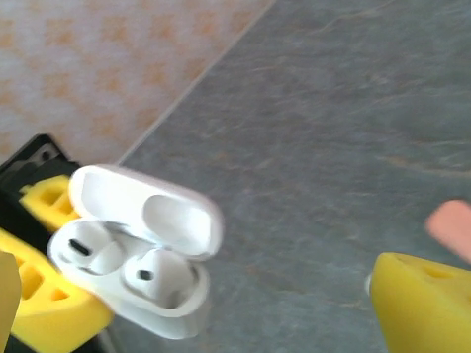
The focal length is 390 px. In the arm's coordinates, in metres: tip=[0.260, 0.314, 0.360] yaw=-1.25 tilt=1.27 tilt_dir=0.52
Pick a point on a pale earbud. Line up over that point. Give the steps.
Pale earbud: at (160, 276)
Going straight down, the gripper lands: below the picture
Error right in the picture ≈ -0.025 m
Error up in the picture ≈ 0.010 m
Picture right, in the arm's axes = (cos(yaw), sin(yaw)) = (cos(-1.25), sin(-1.25)) = (0.315, -0.949)
Picture up, in the arm's axes = (-sin(yaw), cos(yaw)) = (0.949, 0.315)
Move = error right * picture right + error up * picture up = -0.025 * (0.315, -0.949) + 0.010 * (0.949, 0.315) = (0.002, 0.027) m
Goal = tip + move = (0.260, 0.314) + (0.002, 0.027) = (0.262, 0.341) m
Length of the move = sqrt(0.002^2 + 0.027^2) = 0.027 m
Lined up before moving (within 0.02 m)? 0.027 >= 0.02, so no
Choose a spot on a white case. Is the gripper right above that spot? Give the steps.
White case: at (148, 213)
Going straight down, the gripper lands: below the picture
Error right in the picture ≈ -0.025 m
Error up in the picture ≈ 0.029 m
Picture right, in the arm's axes = (cos(yaw), sin(yaw)) = (cos(-1.25), sin(-1.25)) = (0.315, -0.949)
Picture up, in the arm's axes = (-sin(yaw), cos(yaw)) = (0.949, 0.315)
Move = error right * picture right + error up * picture up = -0.025 * (0.315, -0.949) + 0.029 * (0.949, 0.315) = (0.020, 0.033) m
Goal = tip + move = (0.260, 0.314) + (0.020, 0.033) = (0.280, 0.347) m
Length of the move = sqrt(0.020^2 + 0.033^2) = 0.039 m
Lined up (within 0.02 m)? 0.039 >= 0.02, so no
